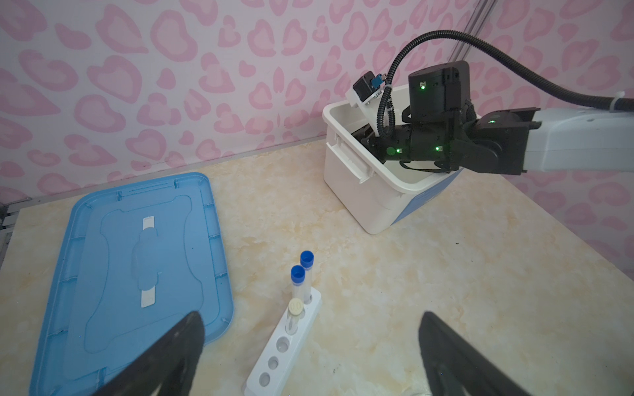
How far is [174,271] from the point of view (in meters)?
0.379

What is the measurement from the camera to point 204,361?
315mm

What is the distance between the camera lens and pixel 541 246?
50.8cm

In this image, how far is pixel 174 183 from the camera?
0.491 metres

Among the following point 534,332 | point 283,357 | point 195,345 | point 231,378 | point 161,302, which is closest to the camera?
point 195,345

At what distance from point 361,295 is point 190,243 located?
325mm

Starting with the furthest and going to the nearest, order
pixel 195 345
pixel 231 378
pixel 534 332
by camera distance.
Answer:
1. pixel 534 332
2. pixel 231 378
3. pixel 195 345

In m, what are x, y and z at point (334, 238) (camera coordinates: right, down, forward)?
(0.054, 0.080, 0.461)

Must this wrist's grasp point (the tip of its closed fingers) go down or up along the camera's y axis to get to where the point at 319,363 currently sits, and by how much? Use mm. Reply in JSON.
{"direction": "down", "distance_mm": 180}

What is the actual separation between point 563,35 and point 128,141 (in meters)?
1.015

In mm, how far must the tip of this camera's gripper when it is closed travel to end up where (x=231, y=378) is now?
301

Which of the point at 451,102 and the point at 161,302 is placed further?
the point at 161,302

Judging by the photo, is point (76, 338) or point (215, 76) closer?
point (76, 338)

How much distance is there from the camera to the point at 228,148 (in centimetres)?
58.5

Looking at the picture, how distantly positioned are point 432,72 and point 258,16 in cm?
33.7

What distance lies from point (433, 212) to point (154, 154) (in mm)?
666

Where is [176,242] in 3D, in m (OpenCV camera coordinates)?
(-0.243, 0.078, 0.411)

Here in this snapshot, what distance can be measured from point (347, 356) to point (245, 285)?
7.66 inches

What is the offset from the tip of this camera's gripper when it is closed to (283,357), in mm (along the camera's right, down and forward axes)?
(-31, 143, 193)

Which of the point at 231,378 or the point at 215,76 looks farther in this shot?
the point at 215,76

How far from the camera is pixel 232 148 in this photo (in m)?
0.590

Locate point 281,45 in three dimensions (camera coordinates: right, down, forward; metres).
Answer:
(-0.058, -0.305, 0.475)

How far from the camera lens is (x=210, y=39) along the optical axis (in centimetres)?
41.3

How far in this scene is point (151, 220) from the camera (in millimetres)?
430

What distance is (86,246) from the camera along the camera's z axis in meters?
0.386

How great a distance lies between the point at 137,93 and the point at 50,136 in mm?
168

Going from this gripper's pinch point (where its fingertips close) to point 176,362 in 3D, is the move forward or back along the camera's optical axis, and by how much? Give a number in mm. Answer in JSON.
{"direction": "back", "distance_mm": 17}
